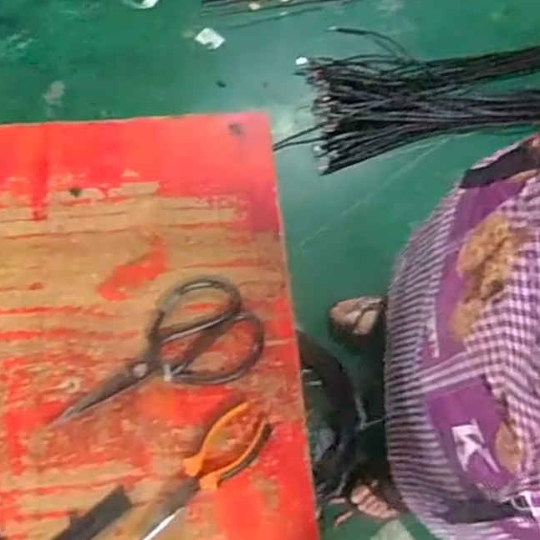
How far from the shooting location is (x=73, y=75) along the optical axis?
1676 mm

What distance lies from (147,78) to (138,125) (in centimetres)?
101.0

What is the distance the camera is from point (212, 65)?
5.653ft

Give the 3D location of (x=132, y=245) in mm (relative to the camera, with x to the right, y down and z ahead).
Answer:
(-151, -27, 705)

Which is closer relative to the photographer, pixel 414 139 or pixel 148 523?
pixel 148 523

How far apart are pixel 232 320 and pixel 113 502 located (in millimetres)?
211

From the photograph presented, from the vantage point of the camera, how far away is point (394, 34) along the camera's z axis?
1.771 metres

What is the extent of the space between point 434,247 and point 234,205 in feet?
0.758

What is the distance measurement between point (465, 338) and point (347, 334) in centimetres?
87.9

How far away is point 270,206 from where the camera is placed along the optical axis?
2.404ft

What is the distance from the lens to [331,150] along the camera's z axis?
162.4 centimetres

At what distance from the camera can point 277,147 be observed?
1625mm

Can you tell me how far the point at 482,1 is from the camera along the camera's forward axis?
1.846 meters

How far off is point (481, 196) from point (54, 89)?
1346mm

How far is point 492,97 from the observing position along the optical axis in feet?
5.552

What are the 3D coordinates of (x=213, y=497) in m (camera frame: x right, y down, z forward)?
(-0.053, 0.216, 0.607)

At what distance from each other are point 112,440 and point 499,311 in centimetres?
37.8

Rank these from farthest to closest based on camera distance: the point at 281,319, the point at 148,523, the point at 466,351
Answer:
1. the point at 281,319
2. the point at 148,523
3. the point at 466,351

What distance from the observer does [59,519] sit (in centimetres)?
59.5

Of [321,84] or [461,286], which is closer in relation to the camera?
[461,286]

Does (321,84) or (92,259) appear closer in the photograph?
(92,259)

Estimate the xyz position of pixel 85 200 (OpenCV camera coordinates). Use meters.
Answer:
(-0.208, -0.079, 0.724)

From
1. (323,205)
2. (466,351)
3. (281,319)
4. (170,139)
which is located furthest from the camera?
(323,205)
